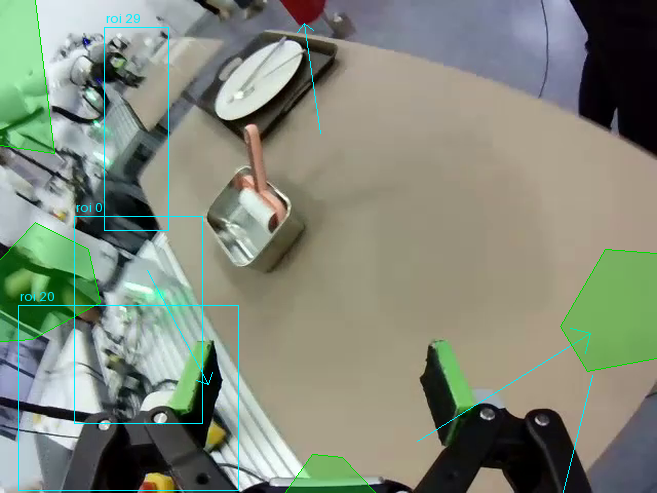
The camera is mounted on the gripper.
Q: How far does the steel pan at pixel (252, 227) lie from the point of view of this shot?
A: 64.6 cm
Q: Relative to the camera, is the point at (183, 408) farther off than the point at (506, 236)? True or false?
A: false
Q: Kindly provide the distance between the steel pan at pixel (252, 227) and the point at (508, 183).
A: 42.7 cm
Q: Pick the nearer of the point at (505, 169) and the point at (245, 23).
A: the point at (505, 169)
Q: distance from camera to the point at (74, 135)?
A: 146.5 cm
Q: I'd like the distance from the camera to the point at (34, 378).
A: 91.5 cm
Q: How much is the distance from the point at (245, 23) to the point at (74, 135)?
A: 267.5 cm
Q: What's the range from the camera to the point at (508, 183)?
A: 43.9 cm
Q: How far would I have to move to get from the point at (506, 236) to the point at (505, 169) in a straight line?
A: 9.7 cm
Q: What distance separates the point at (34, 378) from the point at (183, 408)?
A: 131.5 cm
